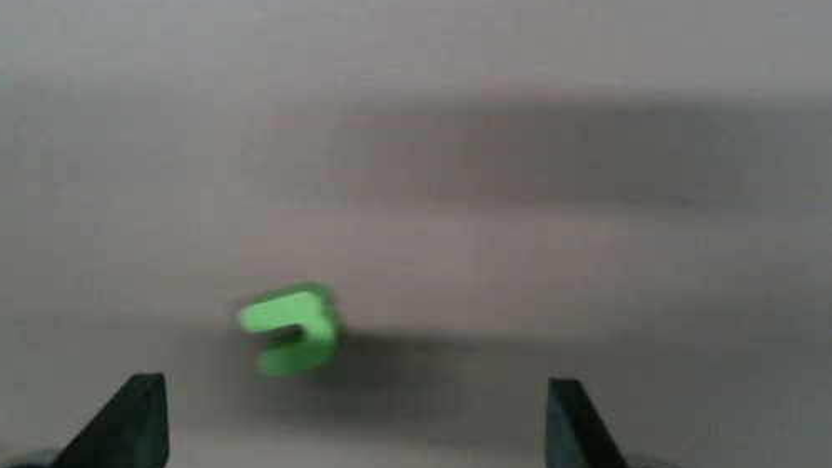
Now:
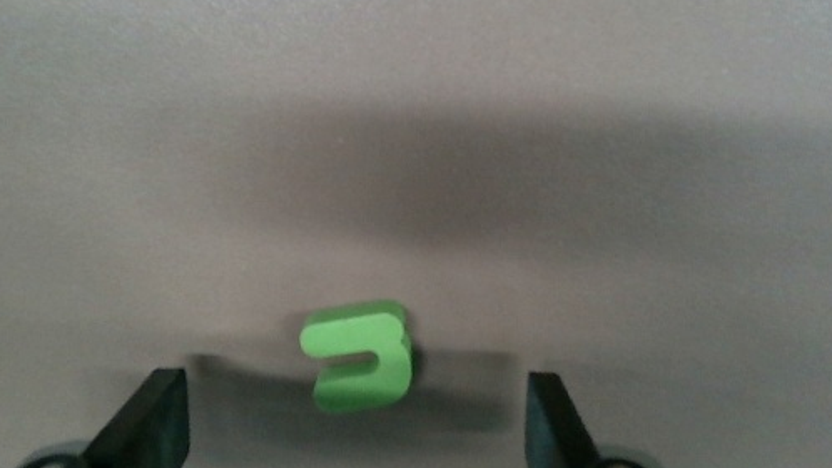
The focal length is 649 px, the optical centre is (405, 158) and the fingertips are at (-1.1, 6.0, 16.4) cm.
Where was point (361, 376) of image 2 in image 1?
[296, 345]
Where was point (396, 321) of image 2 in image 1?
[318, 299]
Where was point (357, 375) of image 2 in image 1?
[293, 344]
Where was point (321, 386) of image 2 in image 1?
[263, 355]
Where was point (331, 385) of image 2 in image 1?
[271, 353]
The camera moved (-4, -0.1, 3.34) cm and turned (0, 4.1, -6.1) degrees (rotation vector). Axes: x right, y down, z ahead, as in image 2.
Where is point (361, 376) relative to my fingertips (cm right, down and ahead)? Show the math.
Same point in image 1: (296, 345)
Lens distortion: small
Without the rotation = (296, 345) rotated by (0, -4.1, 6.1) degrees = (228, 333)
Parallax in x = 228 - 361 = -133 px
Pixels from centre = 228 - 405 = -177 px
Depth = (focal length * move right - pixels from centre * move ahead) / parallax = (649 * (-4) - (-177) * 3.34) / (-133) = (-2596 - (-591.18)) / (-133) = -2004.82 / (-133) = 15.1 cm
Right of the camera = (x - centre x) * depth / focal length = (361 - 405) * 15.1 / 649 = -1.0 cm
Down from the camera = (y - centre y) * depth / focal length = (376 - 158) * 15.1 / 649 = 5.1 cm
From the fingertips = (right, down, depth) - fingertips = (-1.0, 5.1, 15.1) - (-1.1, 6.0, 16.4) = (0.1, -0.9, -1.3) cm
Between the fingers? yes
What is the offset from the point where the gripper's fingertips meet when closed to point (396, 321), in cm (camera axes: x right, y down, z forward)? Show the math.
Same point in image 1: (318, 299)
Lens distortion: small
Without the rotation = (318, 299) rotated by (0, -4.1, 6.1) degrees = (255, 288)
Parallax in x = 255 - 396 = -141 px
Pixels from centre = 255 - 405 = -150 px
Depth = (focal length * move right - pixels from centre * move ahead) / parallax = (649 * (-4) - (-150) * 3.34) / (-141) = (-2596 - (-501)) / (-141) = -2095 / (-141) = 14.9 cm
Right of the camera = (x - centre x) * depth / focal length = (396 - 405) * 14.9 / 649 = -0.2 cm
Down from the camera = (y - centre y) * depth / focal length = (321 - 158) * 14.9 / 649 = 3.7 cm
From the fingertips = (right, down, depth) - fingertips = (-0.2, 3.7, 14.9) - (-1.1, 6.0, 16.4) = (0.9, -2.3, -1.5) cm
Between the fingers? no
